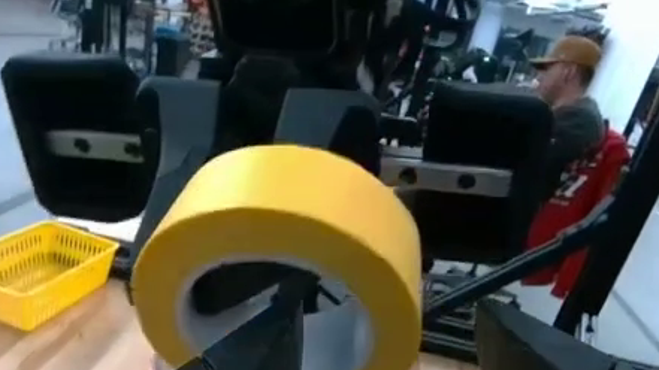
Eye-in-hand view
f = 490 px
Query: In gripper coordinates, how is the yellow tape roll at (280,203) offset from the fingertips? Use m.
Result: left 0.023; up 0.031; back 0.007
